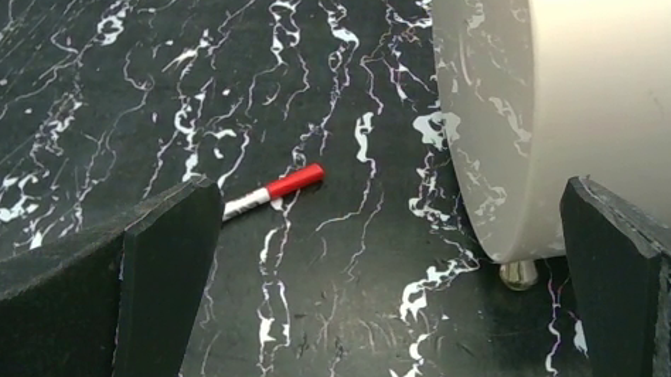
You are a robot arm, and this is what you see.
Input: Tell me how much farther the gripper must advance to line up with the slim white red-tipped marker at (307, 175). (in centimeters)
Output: 17.1 centimeters
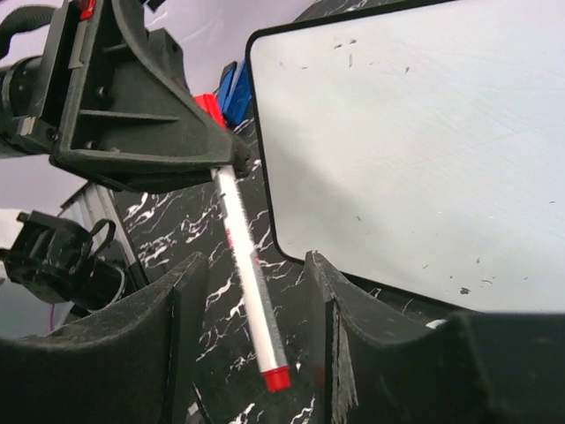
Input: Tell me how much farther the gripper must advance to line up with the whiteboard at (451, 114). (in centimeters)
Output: 11.2 centimeters
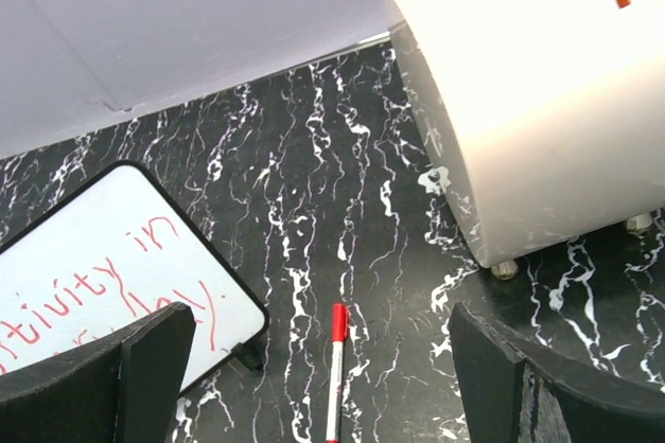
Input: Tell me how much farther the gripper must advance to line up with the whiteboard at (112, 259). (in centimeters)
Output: 18.5 centimeters
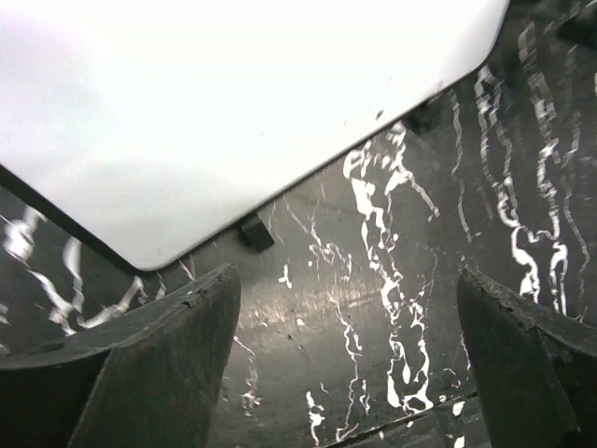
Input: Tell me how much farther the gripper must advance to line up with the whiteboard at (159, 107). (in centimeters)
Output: 5.7 centimeters
